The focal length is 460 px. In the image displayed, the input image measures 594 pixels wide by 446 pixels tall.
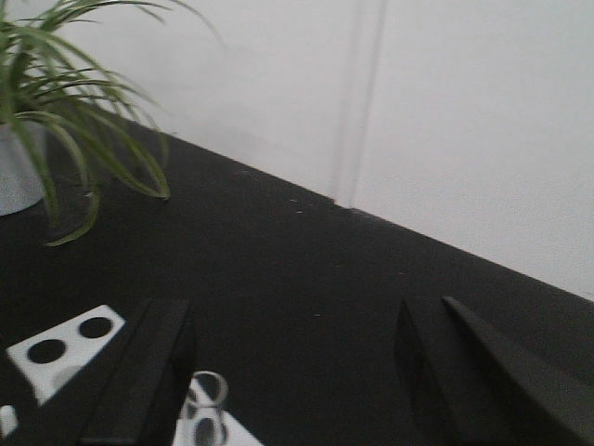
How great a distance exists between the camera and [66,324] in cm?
33.2

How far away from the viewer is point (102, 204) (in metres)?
0.67

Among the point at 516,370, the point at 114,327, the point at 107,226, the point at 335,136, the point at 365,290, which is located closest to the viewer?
the point at 516,370

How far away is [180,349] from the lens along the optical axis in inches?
3.90

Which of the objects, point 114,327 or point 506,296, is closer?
point 114,327

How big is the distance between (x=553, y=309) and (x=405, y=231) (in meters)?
0.22

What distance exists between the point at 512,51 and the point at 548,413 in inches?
23.52

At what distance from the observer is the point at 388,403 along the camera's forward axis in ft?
1.39

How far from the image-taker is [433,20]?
2.004 ft

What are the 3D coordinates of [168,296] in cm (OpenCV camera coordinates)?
(-14.3, 9.9, 51.1)

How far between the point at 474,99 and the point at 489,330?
579 mm

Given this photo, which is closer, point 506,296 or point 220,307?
point 220,307

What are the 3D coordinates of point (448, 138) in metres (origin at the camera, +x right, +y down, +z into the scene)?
(0.214, -0.098, 0.650)

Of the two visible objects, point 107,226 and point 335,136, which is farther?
point 335,136

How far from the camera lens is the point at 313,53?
722mm

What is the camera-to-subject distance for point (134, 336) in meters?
0.10

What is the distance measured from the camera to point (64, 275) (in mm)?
521

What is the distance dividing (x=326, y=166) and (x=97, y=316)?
501 mm

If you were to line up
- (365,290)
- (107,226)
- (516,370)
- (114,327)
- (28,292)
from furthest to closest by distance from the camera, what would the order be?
(107,226) → (365,290) → (28,292) → (114,327) → (516,370)

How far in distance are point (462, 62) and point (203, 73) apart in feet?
1.54

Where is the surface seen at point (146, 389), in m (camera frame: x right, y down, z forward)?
(-0.027, 0.032, 0.081)

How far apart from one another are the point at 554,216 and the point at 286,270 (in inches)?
14.09

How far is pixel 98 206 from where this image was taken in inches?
26.25
